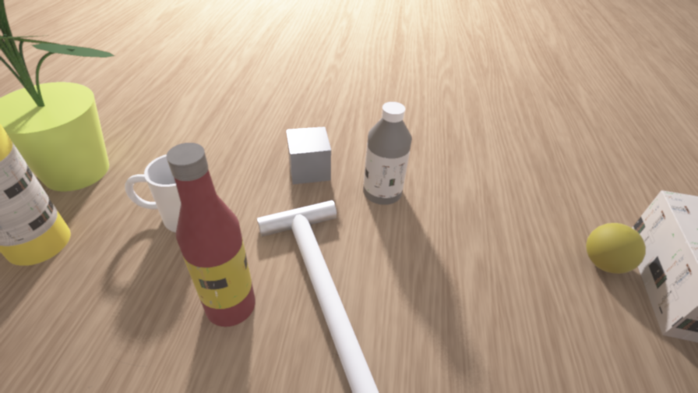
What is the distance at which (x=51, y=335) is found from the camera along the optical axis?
45.5cm

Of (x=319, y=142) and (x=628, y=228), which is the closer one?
(x=628, y=228)

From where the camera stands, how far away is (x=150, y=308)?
0.48m

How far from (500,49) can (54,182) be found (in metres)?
1.02

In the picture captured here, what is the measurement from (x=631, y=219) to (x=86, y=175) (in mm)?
839

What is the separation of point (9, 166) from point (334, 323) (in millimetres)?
401

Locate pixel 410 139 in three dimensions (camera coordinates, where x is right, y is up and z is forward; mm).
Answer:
(86, 79, 567)

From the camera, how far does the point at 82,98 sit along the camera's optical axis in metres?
0.59

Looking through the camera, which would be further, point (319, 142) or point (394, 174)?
point (319, 142)

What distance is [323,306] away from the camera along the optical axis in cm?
47.4

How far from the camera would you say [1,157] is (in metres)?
0.44

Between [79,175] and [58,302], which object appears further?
[79,175]

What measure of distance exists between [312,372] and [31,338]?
317mm

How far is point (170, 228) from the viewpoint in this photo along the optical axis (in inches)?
22.42

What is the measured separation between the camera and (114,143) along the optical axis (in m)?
0.71

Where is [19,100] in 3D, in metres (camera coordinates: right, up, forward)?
(-0.468, 0.136, 0.576)

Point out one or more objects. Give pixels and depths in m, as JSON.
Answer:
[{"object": "cube", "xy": [309, 155], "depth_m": 0.619}, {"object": "ball", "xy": [615, 248], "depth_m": 0.512}, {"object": "hammer", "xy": [324, 287], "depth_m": 0.486}, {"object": "bottle", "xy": [387, 156], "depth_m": 0.562}]

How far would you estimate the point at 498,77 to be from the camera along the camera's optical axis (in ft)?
3.11
